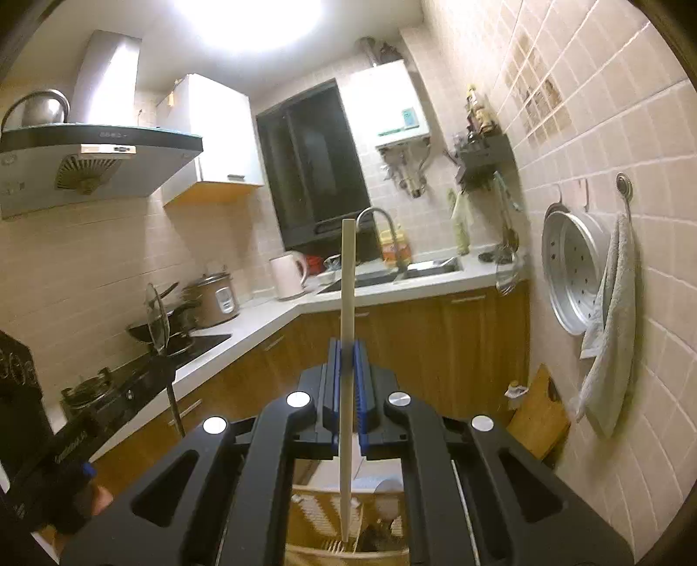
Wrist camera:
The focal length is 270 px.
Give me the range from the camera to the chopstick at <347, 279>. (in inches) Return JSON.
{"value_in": 5.0}
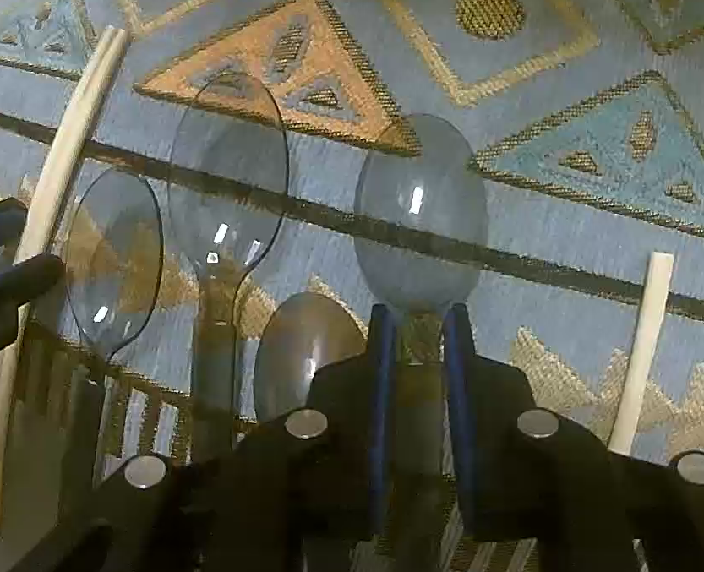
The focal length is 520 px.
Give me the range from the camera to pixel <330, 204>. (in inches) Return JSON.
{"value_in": 5.3}
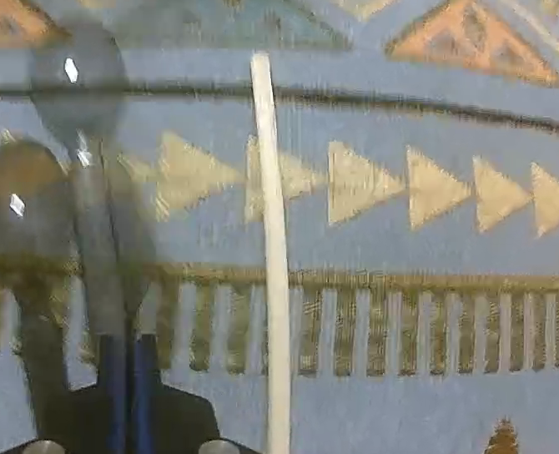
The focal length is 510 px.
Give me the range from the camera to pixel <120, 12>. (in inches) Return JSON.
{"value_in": 6.9}
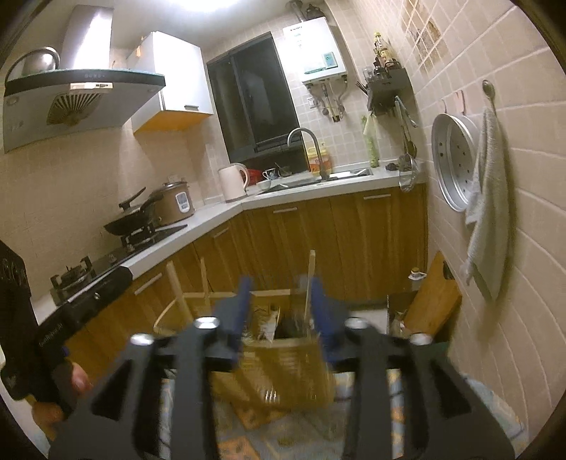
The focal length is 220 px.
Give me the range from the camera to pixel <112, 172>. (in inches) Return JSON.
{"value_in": 39.3}
